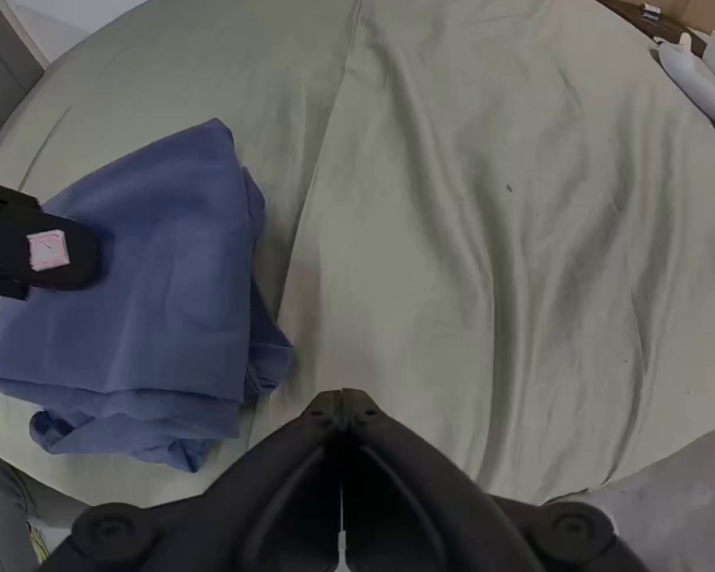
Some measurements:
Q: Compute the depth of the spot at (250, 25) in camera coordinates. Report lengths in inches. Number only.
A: 13.3
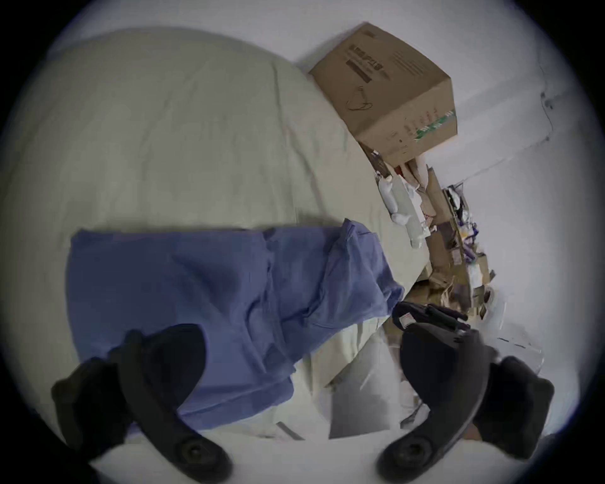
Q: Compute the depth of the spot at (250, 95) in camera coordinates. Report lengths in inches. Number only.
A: 11.1
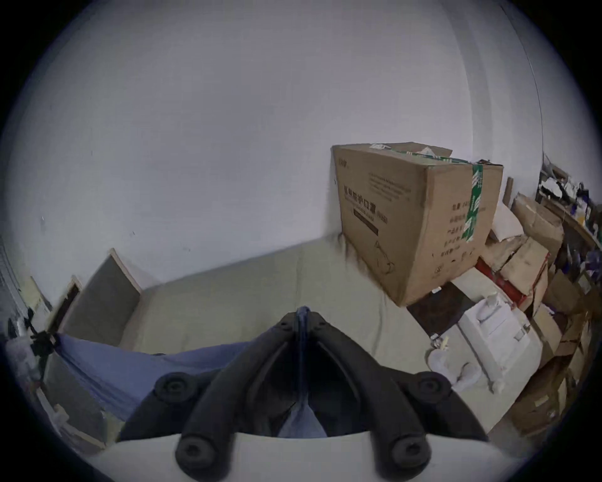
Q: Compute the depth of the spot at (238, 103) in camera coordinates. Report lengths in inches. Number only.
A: 23.8
